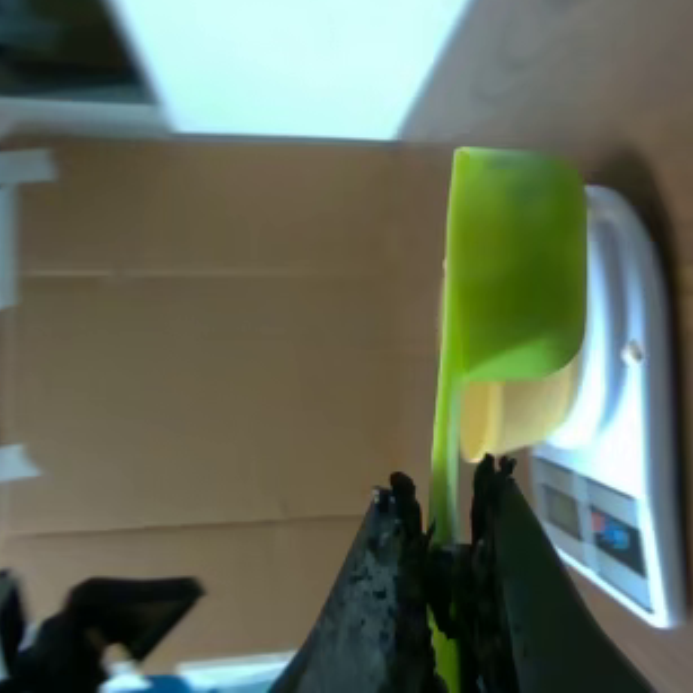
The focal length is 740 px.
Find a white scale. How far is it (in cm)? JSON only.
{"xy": [606, 502], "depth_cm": 37.9}
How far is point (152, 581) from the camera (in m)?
0.49
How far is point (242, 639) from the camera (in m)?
1.10
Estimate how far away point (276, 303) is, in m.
1.16
